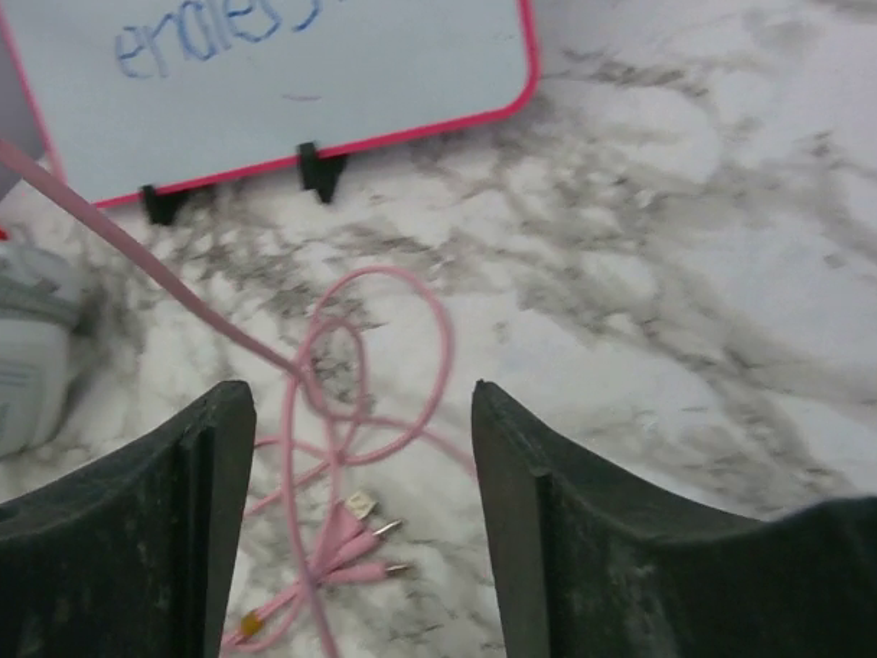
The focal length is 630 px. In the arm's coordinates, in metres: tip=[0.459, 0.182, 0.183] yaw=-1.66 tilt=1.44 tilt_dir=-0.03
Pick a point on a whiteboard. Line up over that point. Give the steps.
Whiteboard: at (198, 67)
Where the gripper would land: (530, 536)
Error right in the picture ~ -0.173 m
Error up in the picture ~ 0.314 m
Picture right, in the arm's axes = (cos(yaw), sin(yaw)) = (cos(-1.66), sin(-1.66)) = (-0.089, -0.996)
Picture up, in the arm's axes = (-sin(yaw), cos(yaw)) = (0.996, -0.089)
Move = error right * picture right + error up * picture up = -0.173 * (-0.089, -0.996) + 0.314 * (0.996, -0.089) = (0.328, 0.144) m
New position = tip + move = (0.459, 0.182) + (0.328, 0.144) = (0.787, 0.326) m
Distance to move = sqrt(0.328**2 + 0.144**2) = 0.358 m
Lined up before the move (within 0.02 m)? 0.358 >= 0.02, so no
